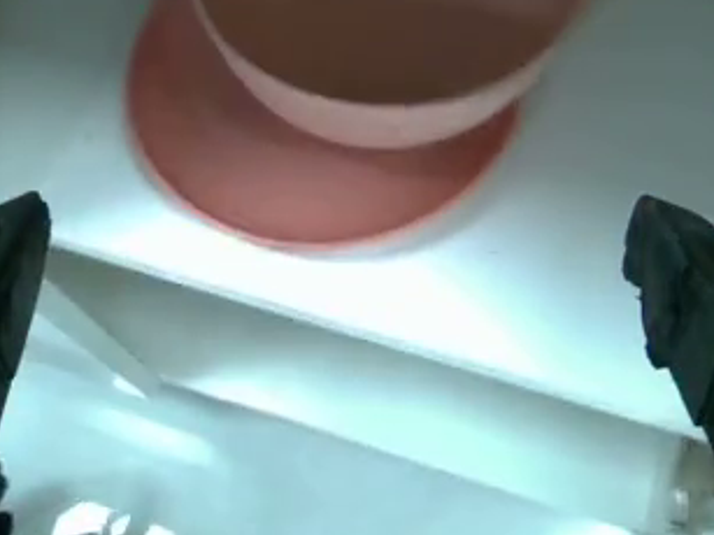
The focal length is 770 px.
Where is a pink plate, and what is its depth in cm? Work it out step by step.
Location: (301, 191)
Edge pixels: (128, 80), (456, 199)
Apparent size = sqrt((456 - 128)**2 + (199 - 80)**2) = 349 px
Physical size ~ 14.0 cm
Depth = focal length * physical size / apparent size = 770 * 14.0 / 349 = 30.9 cm
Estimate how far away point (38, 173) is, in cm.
32.2
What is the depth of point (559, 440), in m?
0.517
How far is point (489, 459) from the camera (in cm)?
52.3
